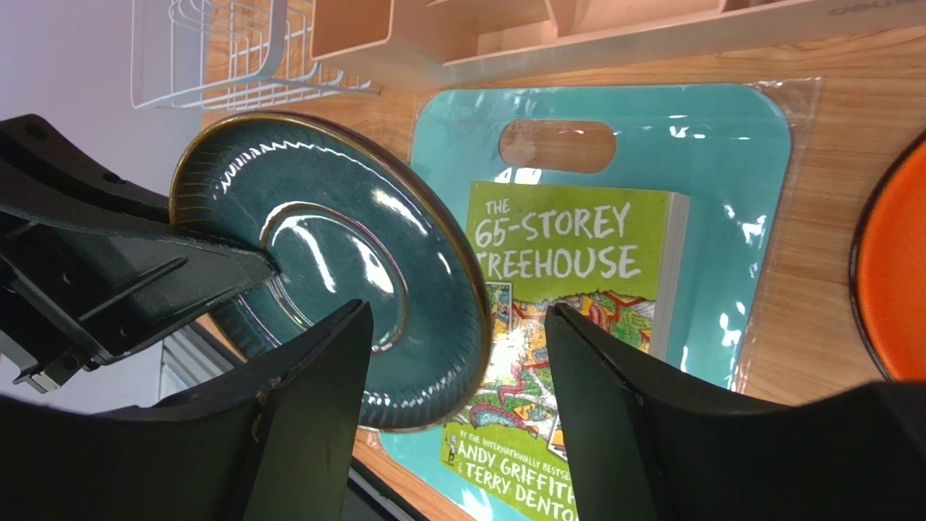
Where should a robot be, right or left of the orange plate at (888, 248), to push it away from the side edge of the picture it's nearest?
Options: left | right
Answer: right
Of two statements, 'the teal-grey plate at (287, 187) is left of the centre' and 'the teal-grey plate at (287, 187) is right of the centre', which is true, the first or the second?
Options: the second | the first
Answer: the first
